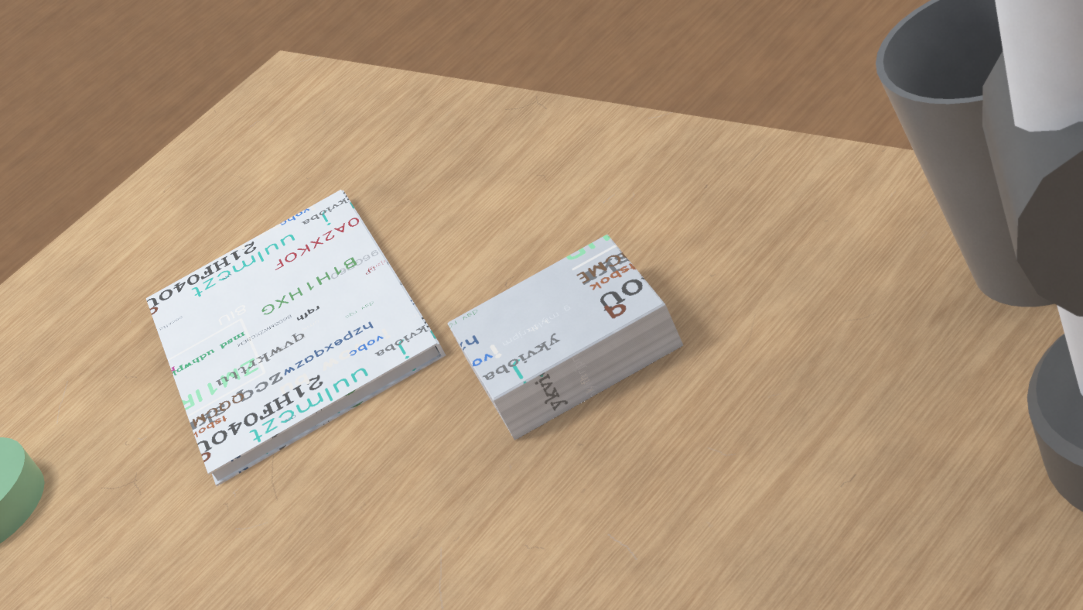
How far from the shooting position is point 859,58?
252.1cm

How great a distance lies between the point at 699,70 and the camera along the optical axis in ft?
8.741

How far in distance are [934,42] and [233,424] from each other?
0.380m

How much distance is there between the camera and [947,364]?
0.719 metres

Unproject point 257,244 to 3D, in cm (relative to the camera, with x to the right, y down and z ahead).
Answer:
(-15.9, -3.4, 99.0)

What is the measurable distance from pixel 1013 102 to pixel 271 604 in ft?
1.277

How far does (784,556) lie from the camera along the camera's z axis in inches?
26.46

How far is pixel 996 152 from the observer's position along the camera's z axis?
576 mm

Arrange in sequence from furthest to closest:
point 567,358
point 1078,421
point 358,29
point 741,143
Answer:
point 358,29 → point 741,143 → point 567,358 → point 1078,421

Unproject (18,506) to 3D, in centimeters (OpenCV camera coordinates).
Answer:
(-26.1, 10.0, 87.9)

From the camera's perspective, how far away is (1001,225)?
696 millimetres

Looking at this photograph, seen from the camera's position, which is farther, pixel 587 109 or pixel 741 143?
pixel 587 109

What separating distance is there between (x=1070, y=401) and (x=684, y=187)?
30.0cm

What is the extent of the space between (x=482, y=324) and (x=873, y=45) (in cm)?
183.0

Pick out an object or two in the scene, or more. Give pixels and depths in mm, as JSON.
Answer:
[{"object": "book", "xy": [288, 335], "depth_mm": 906}]

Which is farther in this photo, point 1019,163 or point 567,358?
point 567,358

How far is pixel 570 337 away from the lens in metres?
0.784

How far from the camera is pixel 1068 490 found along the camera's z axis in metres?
0.628
